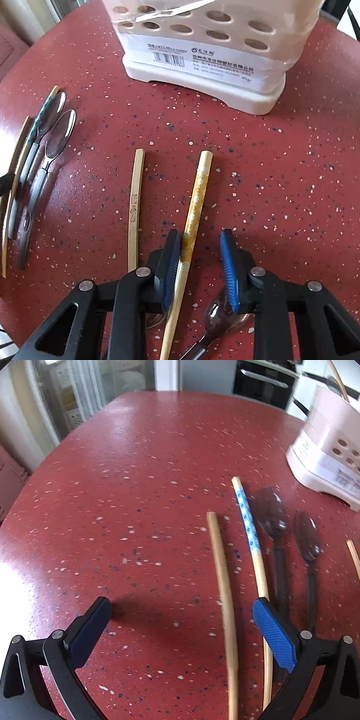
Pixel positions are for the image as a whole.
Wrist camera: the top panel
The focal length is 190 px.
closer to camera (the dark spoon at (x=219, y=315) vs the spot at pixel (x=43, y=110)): dark spoon at (x=219, y=315)
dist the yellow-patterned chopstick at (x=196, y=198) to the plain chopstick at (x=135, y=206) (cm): 4.4
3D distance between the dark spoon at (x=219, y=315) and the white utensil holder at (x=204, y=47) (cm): 18.4
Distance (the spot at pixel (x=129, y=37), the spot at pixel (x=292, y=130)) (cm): 16.0
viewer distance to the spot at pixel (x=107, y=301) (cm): 6.4
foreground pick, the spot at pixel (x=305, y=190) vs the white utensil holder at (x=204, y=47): white utensil holder at (x=204, y=47)
